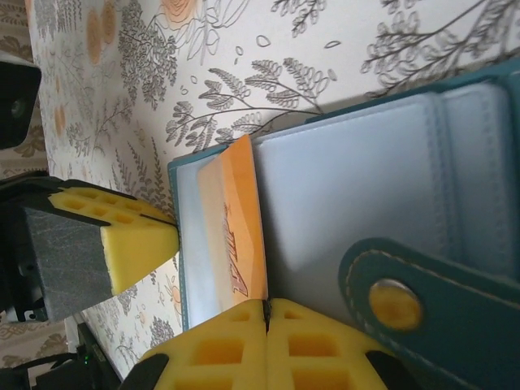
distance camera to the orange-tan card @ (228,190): 0.11 m
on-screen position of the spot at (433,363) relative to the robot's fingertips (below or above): Below
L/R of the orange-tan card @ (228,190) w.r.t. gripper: Left
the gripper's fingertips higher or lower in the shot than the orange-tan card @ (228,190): Lower
